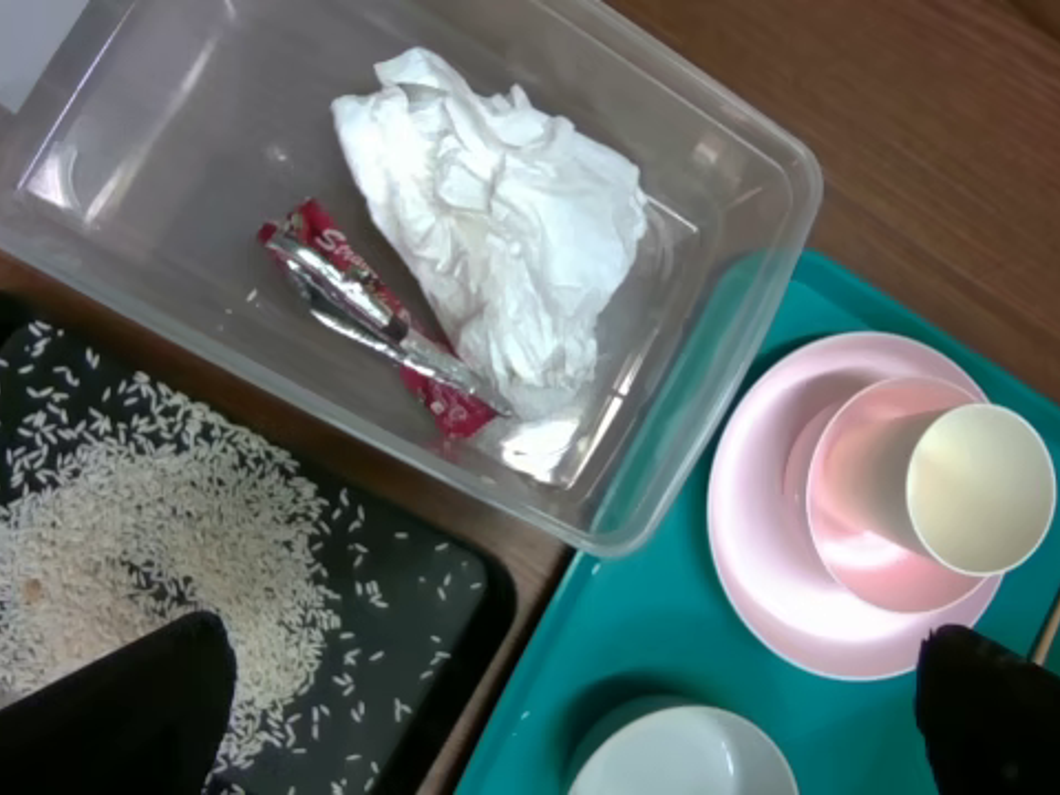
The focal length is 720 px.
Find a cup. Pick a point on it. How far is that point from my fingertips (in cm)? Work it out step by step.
Where the fingertips would meet: pixel (573, 654), depth ~ 9.5 cm
Cup: pixel (941, 482), depth ~ 32.7 cm
Ahead = object depth - fingertip depth = 32.7 - 9.5 = 23.2 cm
Right of the fingertips ~ 16.6 cm
Down from the fingertips ~ 0.4 cm
Distance = sqrt(ahead**2 + right**2 + down**2) = sqrt(23.2**2 + 16.6**2 + 0.4**2) = 28.5 cm
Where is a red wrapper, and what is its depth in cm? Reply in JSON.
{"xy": [460, 411], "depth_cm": 34.3}
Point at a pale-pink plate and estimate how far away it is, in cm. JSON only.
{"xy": [844, 639], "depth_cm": 39.5}
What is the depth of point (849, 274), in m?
0.388
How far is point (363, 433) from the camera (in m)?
0.261
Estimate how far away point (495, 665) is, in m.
0.362
